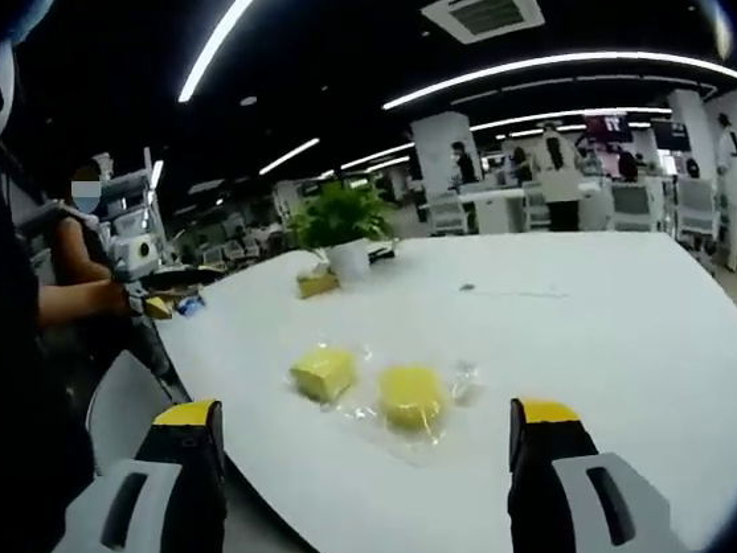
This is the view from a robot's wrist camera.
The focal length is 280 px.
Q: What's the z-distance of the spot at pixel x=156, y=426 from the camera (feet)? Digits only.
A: 0.2
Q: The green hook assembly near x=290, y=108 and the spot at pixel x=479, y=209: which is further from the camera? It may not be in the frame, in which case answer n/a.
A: n/a
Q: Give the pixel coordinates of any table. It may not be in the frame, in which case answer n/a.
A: x=601, y=324
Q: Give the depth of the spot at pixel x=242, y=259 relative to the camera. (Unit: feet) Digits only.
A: 16.9
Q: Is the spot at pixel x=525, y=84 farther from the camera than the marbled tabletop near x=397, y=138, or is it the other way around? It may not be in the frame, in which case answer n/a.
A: n/a
